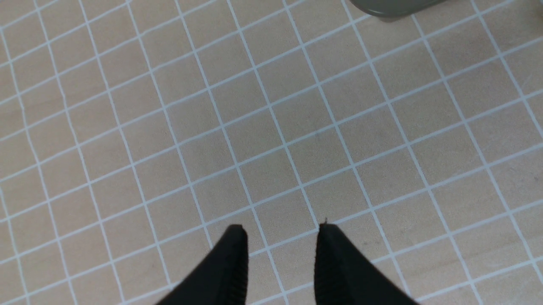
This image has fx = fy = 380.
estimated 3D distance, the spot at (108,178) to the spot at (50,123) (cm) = 8.9
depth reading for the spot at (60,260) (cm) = 37.0
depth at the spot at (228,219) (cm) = 34.2
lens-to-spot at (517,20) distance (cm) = 31.4
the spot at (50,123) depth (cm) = 38.9
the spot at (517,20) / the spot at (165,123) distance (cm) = 31.7
